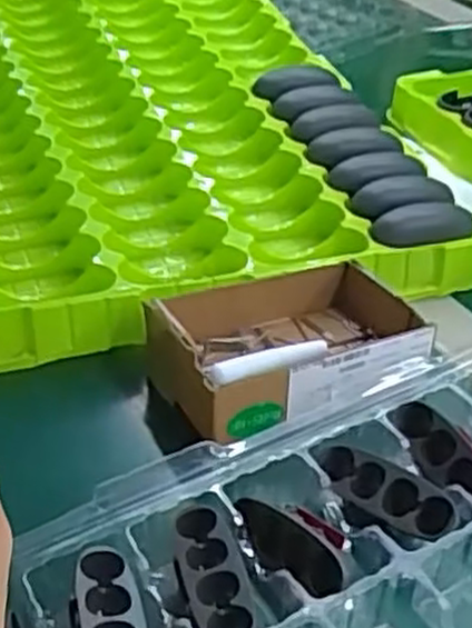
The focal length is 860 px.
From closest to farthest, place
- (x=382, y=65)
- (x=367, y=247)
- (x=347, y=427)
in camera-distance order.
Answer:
(x=347, y=427), (x=367, y=247), (x=382, y=65)

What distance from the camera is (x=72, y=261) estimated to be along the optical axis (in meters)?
0.49

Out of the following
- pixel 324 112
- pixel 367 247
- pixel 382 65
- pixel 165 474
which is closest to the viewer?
pixel 165 474

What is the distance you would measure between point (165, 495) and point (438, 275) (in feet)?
0.79

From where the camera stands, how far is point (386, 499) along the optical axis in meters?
0.35

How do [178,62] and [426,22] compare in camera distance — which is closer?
[178,62]

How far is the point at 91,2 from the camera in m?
0.75

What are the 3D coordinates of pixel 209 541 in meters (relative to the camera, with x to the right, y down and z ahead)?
(-0.010, 0.089, 0.326)

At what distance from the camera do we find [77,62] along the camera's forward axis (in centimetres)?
69.7

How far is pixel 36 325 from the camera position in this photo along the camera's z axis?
425 millimetres

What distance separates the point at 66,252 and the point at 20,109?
178mm

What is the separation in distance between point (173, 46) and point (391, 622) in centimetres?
53.6

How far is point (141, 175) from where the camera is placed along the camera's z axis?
1.909 feet

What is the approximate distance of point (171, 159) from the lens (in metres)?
0.56

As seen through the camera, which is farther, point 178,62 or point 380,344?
point 178,62

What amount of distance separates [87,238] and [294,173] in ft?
0.51

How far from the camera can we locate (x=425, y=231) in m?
0.51

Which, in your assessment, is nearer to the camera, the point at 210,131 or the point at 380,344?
the point at 380,344

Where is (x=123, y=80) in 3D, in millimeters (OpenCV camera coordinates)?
(-84, -170, 649)

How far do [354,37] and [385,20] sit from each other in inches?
1.33

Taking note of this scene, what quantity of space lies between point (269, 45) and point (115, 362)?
0.39 m

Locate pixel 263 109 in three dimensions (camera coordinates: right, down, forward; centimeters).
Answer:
(1.8, -14.0, 61.8)

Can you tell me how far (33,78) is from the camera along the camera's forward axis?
0.65 metres
